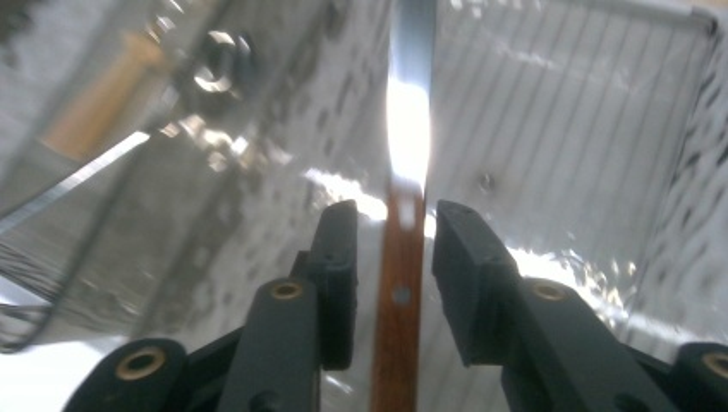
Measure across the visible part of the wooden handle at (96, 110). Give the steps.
Physical span ≈ 8.5 cm
Opposite edges: (61, 153), (153, 42)
Span in the image = √((153 - 61)² + (153 - 42)²) = 144 px
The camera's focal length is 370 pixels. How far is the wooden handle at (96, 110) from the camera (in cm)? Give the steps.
Depth = focal length × physical span / span in the image = 370 × 8.5 / 144 = 21.8 cm
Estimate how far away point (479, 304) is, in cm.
7.5
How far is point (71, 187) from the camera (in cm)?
21.1
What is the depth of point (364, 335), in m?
0.17
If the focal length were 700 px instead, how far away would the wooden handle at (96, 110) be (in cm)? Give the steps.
Depth = focal length × physical span / span in the image = 700 × 8.5 / 144 = 41.3 cm
